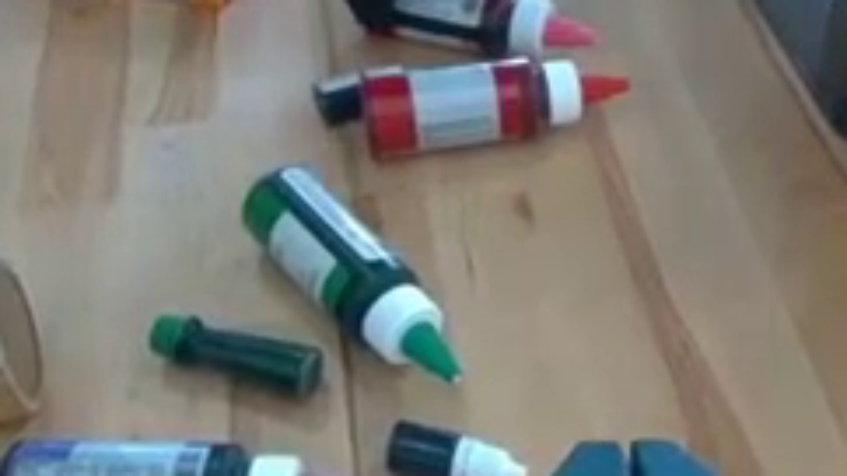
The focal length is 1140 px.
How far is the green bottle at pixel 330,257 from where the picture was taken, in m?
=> Roughly 0.428m
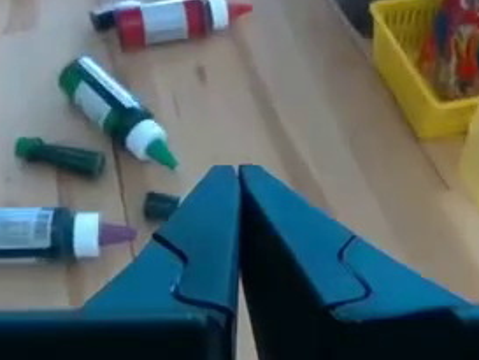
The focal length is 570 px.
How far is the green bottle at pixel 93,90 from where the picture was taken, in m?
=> Roughly 0.424m
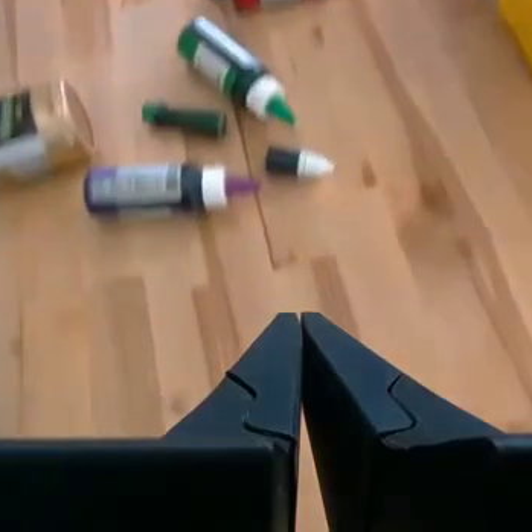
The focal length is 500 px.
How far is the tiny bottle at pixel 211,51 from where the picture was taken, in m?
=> Roughly 0.372m
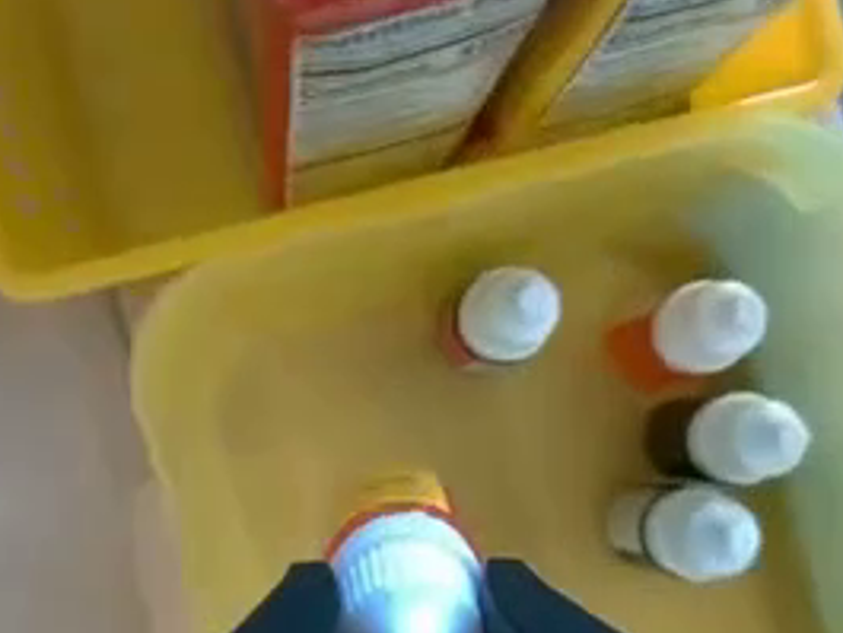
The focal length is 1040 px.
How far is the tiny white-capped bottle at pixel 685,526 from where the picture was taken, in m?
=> Roughly 0.197m
